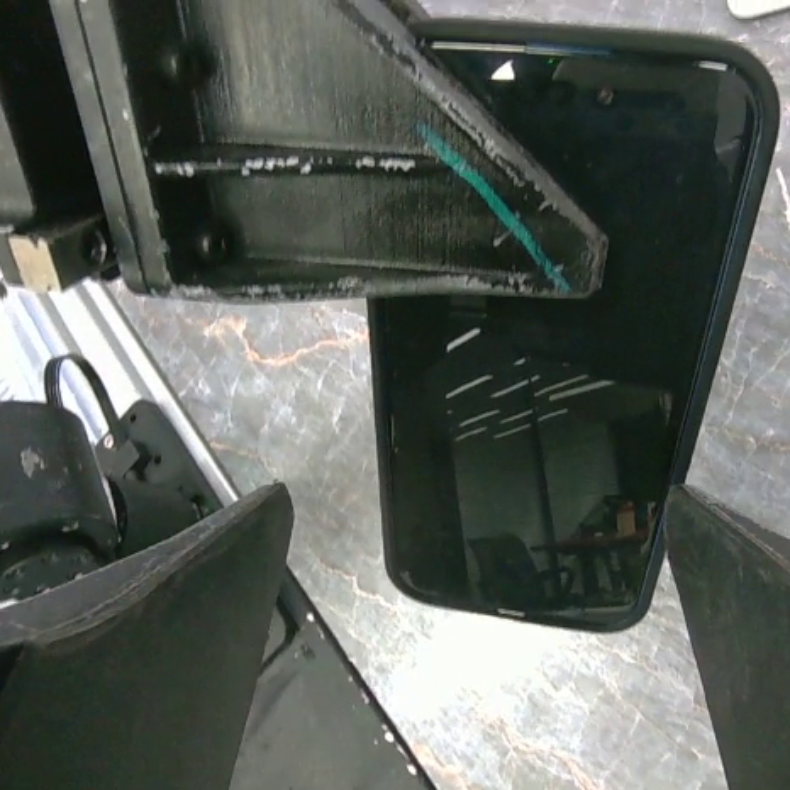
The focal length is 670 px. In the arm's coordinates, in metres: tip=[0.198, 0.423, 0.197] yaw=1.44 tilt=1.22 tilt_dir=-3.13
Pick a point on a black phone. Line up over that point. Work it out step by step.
Black phone: pixel (539, 422)
Where the gripper would land: (505, 514)
Error right in the image ≈ 0.014 m
Error up in the image ≈ 0.018 m
Image right, in the arm's axes = (cos(yaw), sin(yaw)) = (cos(1.44), sin(1.44)) = (0.130, 0.991)
Image up, in the arm's axes = (-sin(yaw), cos(yaw)) = (-0.991, 0.130)
Move = error right × image right + error up × image up = 0.014 × (0.130, 0.991) + 0.018 × (-0.991, 0.130) = (-0.016, 0.016) m
Target = tip + move = (0.198, 0.423) + (-0.016, 0.016) = (0.182, 0.439) m
Length of the move = √((-0.016)² + 0.016²) = 0.023 m
Lined up before the move (within 0.02 m)? 0.023 ≥ 0.02, so no
